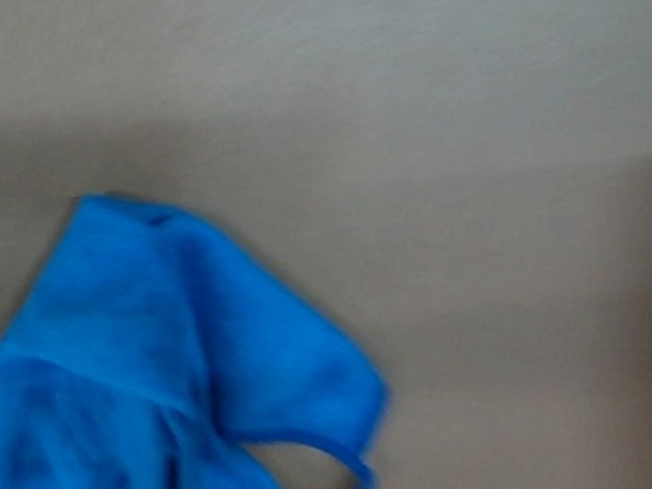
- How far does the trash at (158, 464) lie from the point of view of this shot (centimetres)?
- The trash at (158, 464) sits about 23.3 centimetres away.
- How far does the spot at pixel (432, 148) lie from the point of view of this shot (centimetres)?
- The spot at pixel (432, 148) sits about 25.6 centimetres away.
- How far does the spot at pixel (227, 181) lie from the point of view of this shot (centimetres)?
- The spot at pixel (227, 181) sits about 24.8 centimetres away.
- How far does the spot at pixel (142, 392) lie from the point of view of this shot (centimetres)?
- The spot at pixel (142, 392) sits about 22.1 centimetres away.
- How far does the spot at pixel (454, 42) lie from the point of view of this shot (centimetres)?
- The spot at pixel (454, 42) sits about 25.0 centimetres away.
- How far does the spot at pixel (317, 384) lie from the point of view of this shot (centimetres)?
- The spot at pixel (317, 384) sits about 25.9 centimetres away.
